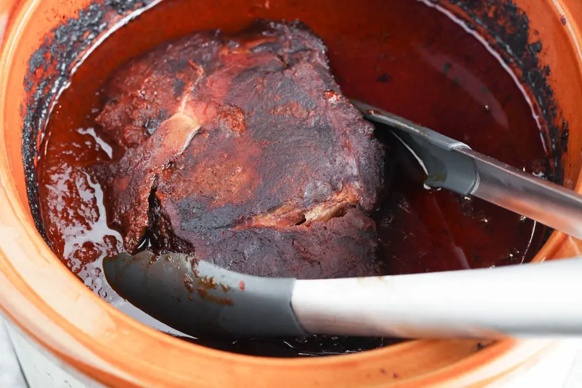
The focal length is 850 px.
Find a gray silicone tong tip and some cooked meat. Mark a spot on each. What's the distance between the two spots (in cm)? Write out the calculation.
Gray silicone tong tip: pixel (204, 295), depth ~ 38.1 cm
Cooked meat: pixel (244, 156), depth ~ 41.6 cm
Gap across the image ~ 6.6 cm
Depth gap = 41.6 - 38.1 = 3.5 cm
Distance = sqrt(gap across the image**2 + depth gap**2) = sqrt(6.6**2 + 3.5**2) = 7.5 cm
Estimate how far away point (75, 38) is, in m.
0.466
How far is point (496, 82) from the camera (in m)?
0.475
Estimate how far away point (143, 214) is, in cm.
41.0
